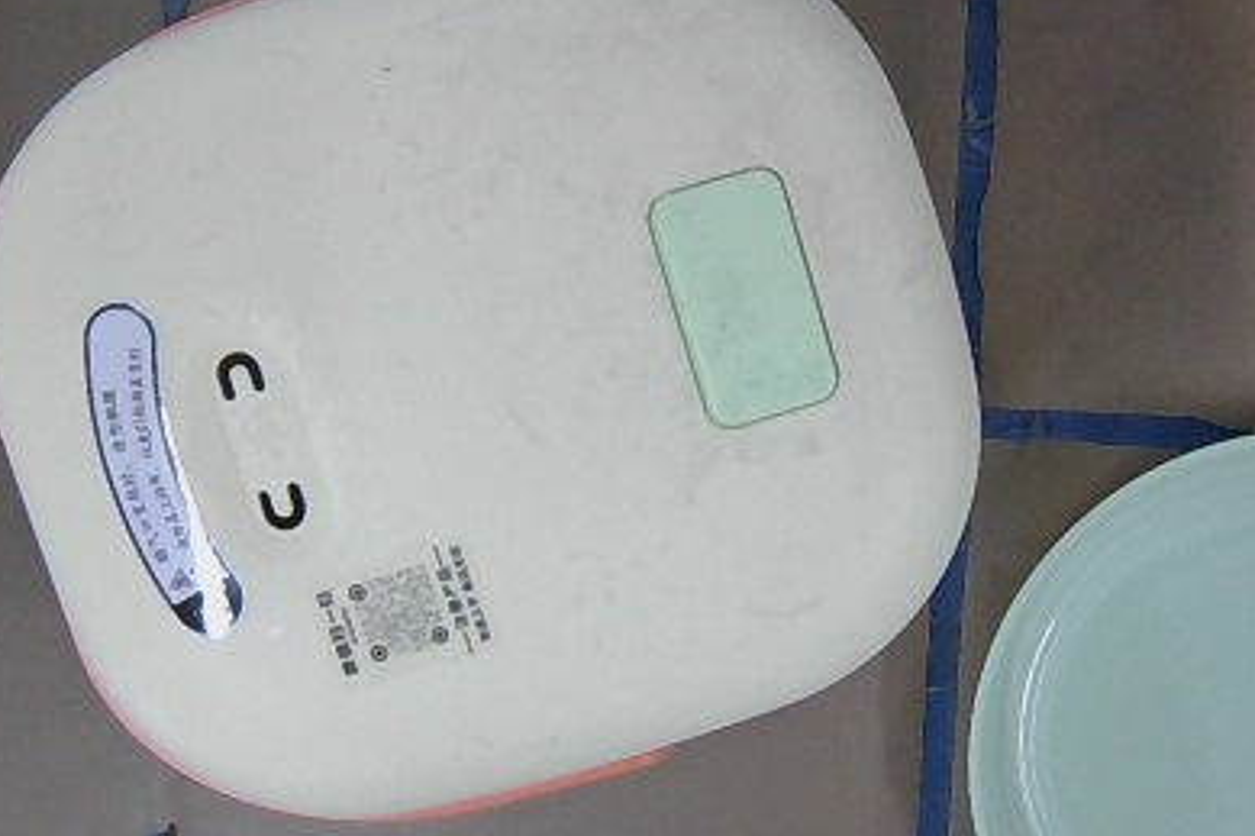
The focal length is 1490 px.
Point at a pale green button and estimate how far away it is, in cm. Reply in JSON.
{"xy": [727, 243], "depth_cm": 27.4}
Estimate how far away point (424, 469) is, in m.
0.278
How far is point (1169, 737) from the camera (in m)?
0.470
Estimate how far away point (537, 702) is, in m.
0.288
